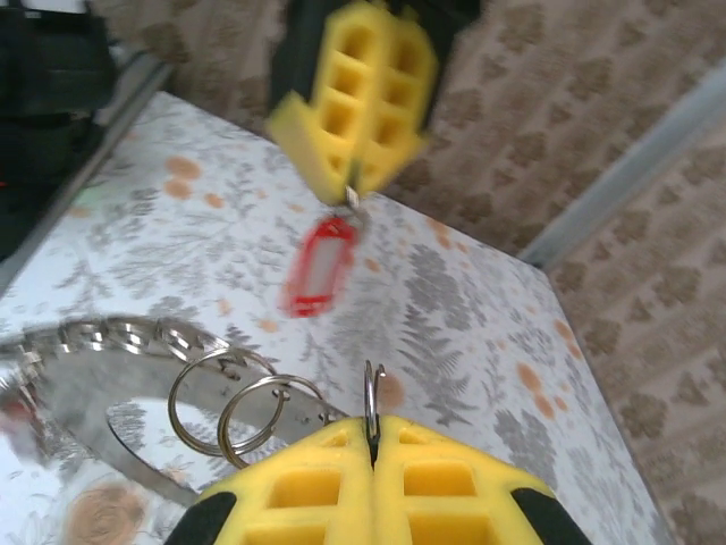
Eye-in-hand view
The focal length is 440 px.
### What's the camera depth reading for the spot at (626, 340)? Measure in centimeters. Just the number.
69

### What's the camera depth reading for the spot at (629, 525)? Measure in centimeters. Just the number.
49

### What's the camera depth reading for the spot at (630, 193)? Measure in centimeters. Just the number.
77

### What's the camera depth reading for the spot at (86, 31)? Measure in centimeters. Just the number.
31

### What's the camera depth reading for the spot at (474, 125)? Measure in centimeters. Just the number.
71

### What's the camera depth reading for the spot at (329, 377)? Measure in centimeters. Just the number.
41

### Quick one: depth of the spot at (244, 149)? Measure in centimeters. Just the number.
58

